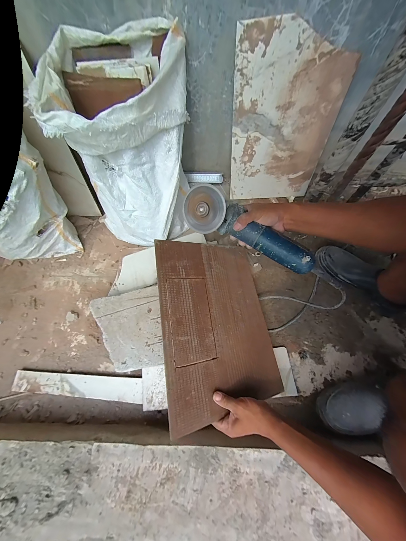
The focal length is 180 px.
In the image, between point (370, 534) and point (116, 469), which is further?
point (116, 469)

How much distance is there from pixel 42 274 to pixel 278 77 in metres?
0.88

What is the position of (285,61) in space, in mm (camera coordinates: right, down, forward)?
(180, -457, 398)

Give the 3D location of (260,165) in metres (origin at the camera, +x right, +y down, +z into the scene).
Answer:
(0.183, -0.334, 0.582)

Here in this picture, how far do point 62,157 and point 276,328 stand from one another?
809mm

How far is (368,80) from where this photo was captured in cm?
43.3

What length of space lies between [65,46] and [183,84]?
25.1 centimetres

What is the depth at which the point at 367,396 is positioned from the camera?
1.364 feet

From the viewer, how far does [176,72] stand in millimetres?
387

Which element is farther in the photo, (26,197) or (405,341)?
(405,341)

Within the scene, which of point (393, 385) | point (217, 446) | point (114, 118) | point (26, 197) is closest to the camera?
point (393, 385)

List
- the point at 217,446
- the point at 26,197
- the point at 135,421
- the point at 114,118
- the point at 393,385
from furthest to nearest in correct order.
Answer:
the point at 135,421, the point at 26,197, the point at 217,446, the point at 114,118, the point at 393,385

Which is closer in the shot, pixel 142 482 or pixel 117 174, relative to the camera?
pixel 142 482

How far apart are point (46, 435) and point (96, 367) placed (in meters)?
0.15

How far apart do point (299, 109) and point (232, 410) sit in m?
0.71

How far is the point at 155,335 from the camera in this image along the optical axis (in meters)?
0.47

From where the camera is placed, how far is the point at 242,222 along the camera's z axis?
1.189 feet

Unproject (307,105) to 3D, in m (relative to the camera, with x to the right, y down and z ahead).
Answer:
(0.261, -0.412, 0.455)

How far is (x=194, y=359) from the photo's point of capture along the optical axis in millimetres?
387

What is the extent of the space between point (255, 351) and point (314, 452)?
0.640 ft

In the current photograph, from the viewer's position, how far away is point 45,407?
492 mm

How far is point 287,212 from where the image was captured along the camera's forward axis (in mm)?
365

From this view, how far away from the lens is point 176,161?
0.45 metres
